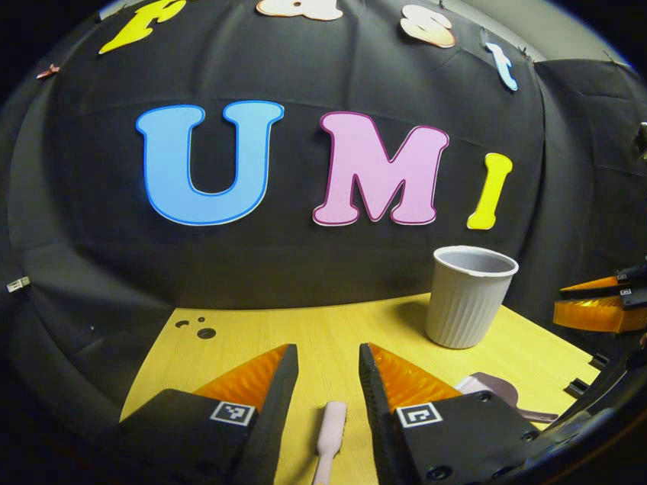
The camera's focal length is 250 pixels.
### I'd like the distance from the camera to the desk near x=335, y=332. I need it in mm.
613 mm.

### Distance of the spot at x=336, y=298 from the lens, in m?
0.67 m.

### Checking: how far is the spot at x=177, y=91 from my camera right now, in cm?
37 cm.

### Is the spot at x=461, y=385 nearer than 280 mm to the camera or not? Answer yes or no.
No.

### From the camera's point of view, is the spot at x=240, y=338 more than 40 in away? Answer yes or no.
No.

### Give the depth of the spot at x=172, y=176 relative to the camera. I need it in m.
0.44 m.

